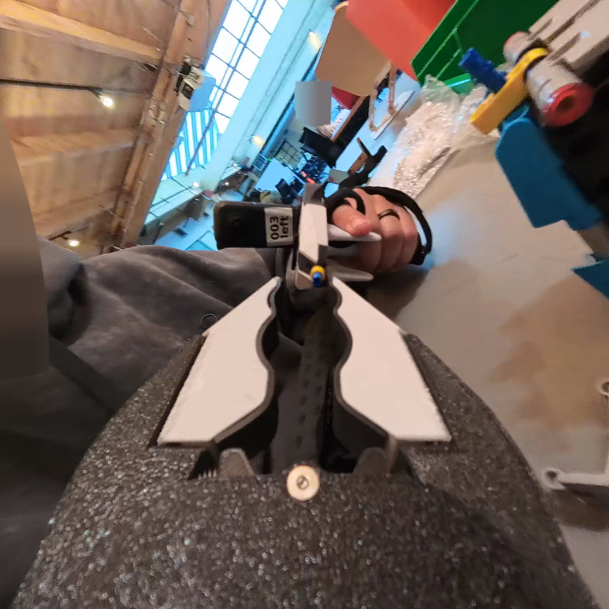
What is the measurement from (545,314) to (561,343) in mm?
21

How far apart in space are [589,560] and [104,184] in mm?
5914

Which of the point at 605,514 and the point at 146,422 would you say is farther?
the point at 605,514

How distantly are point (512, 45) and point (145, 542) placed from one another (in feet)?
0.590

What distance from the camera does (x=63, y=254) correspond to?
0.322 metres

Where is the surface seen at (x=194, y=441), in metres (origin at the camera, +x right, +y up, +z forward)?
(-0.025, -0.031, 0.062)

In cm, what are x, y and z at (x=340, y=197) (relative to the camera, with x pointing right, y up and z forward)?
(3.1, 9.1, 23.3)

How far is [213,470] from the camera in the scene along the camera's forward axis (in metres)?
0.064

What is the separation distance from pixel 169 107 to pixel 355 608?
5.773m

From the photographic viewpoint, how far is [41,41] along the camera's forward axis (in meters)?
2.677

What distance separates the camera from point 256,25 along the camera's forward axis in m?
4.842

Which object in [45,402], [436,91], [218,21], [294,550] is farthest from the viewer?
[218,21]

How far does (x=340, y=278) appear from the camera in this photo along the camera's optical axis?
0.639ft

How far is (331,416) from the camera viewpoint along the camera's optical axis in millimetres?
223

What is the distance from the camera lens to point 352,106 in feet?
8.743

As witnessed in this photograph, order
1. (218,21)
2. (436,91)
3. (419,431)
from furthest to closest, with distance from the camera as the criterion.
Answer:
(218,21), (436,91), (419,431)

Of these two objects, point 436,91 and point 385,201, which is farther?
point 436,91

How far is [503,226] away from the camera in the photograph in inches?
8.48

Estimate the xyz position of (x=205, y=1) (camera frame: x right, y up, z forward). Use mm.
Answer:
(-1347, 4115, 3798)

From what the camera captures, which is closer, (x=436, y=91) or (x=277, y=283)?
(x=277, y=283)

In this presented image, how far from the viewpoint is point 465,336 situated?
0.609 feet

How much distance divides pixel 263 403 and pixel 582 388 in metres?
0.143

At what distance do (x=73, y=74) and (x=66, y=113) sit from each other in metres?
0.436
